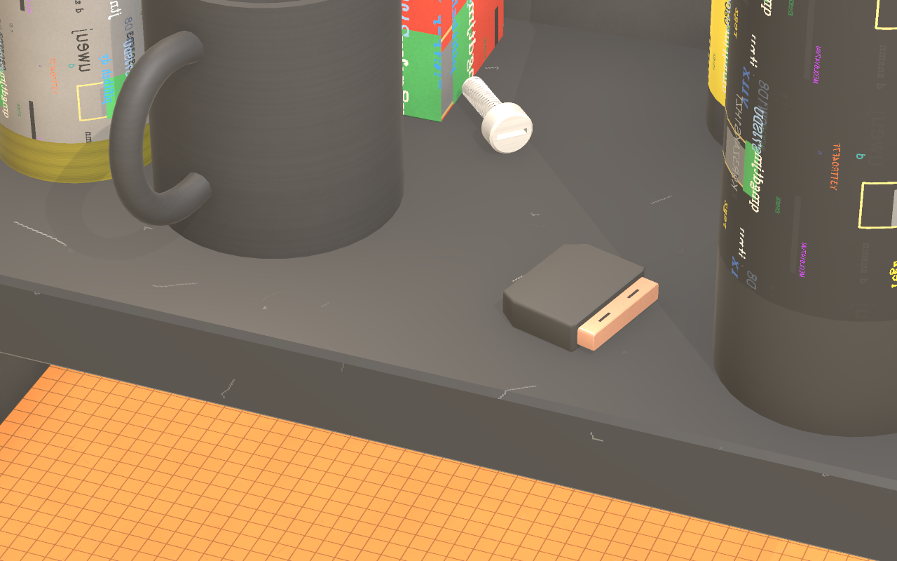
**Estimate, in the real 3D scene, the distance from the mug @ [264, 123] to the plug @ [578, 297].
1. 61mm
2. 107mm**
2. 107mm

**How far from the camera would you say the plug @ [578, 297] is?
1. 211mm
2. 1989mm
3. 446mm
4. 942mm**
4. 942mm

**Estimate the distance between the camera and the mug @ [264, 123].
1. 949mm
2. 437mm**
1. 949mm

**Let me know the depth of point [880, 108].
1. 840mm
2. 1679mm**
1. 840mm

